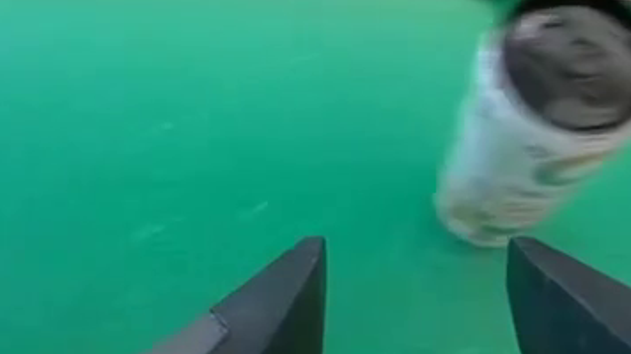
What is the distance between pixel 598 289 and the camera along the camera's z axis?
7.7 centimetres

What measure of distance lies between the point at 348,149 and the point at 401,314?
104 mm

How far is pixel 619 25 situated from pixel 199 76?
0.263 meters

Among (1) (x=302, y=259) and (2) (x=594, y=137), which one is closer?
(1) (x=302, y=259)

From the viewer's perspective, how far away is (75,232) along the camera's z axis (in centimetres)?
35.5

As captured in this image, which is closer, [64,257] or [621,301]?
[621,301]

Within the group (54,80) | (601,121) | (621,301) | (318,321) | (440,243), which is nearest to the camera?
(621,301)

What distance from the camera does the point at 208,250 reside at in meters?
0.343

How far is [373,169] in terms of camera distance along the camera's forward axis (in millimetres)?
349

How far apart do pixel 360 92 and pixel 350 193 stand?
0.068 metres

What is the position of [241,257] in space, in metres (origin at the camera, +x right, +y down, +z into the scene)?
(-0.041, 0.047, 0.340)

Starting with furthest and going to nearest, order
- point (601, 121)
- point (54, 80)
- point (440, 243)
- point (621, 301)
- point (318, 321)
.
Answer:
point (54, 80), point (440, 243), point (601, 121), point (318, 321), point (621, 301)

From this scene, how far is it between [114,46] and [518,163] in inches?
11.35

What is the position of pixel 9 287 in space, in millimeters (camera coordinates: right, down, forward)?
(-173, 63, 348)

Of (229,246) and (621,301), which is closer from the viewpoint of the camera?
(621,301)

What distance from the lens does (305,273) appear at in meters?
0.087

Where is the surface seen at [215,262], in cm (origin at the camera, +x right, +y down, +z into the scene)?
(-5.6, 4.9, 34.0)

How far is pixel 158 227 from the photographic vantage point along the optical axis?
1.150 feet

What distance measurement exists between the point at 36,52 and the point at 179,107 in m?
0.109

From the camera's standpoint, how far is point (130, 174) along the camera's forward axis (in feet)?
1.193

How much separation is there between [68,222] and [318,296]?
0.302 m

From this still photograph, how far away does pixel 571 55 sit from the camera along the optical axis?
0.620 feet

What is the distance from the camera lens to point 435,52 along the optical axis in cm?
37.2
